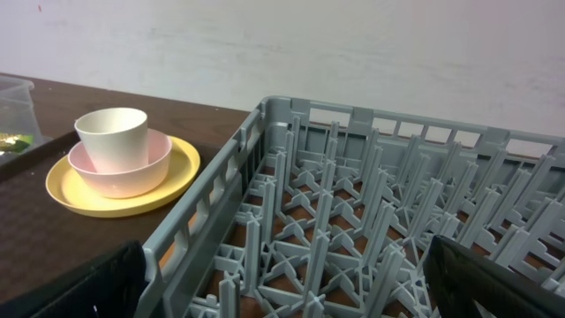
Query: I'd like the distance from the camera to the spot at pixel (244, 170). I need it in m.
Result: I'd say 0.350 m.
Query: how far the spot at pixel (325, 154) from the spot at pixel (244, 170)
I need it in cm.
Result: Roughly 14.3 cm in a straight line.
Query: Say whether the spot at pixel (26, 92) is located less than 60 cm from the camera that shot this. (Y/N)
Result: Y
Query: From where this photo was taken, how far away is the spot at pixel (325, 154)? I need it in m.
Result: 0.437 m, roughly.
